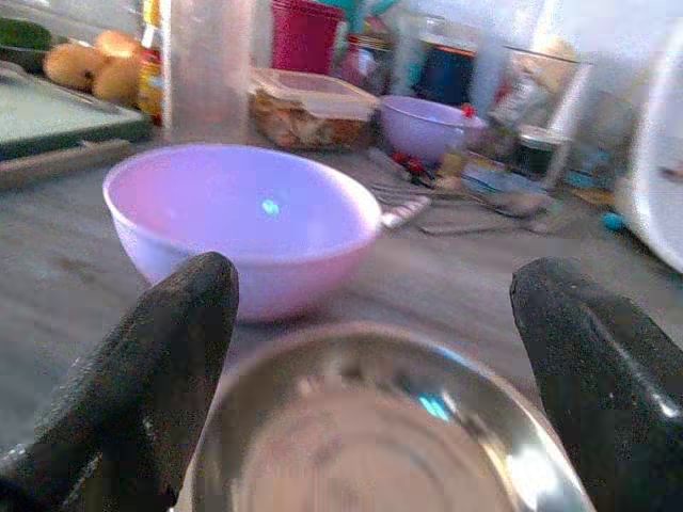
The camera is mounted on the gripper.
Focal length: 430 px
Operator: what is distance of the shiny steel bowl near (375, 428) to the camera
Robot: 168 millimetres.
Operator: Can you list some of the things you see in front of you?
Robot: Bowls, a clear-lidded food container, bottles, cables and round brown items
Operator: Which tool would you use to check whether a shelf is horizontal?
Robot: A spirit level
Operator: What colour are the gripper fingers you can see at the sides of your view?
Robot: The gripper fingers are black.
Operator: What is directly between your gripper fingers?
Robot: A shiny metal bowl
